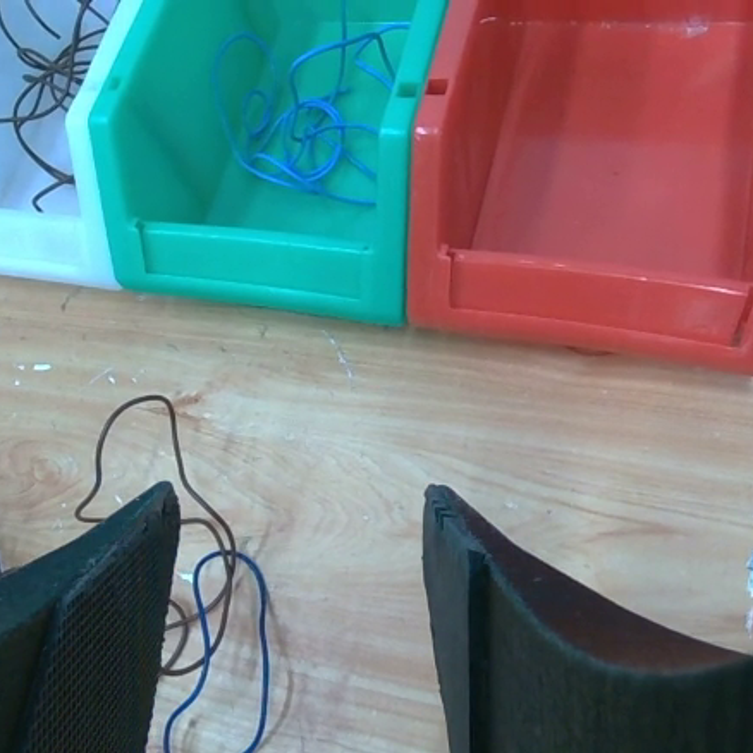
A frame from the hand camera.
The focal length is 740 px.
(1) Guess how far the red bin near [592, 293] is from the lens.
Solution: Roughly 9.2 in from the viewpoint.
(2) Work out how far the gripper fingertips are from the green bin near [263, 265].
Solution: 5.7 in from the fingertips.
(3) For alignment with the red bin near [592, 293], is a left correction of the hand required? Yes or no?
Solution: no
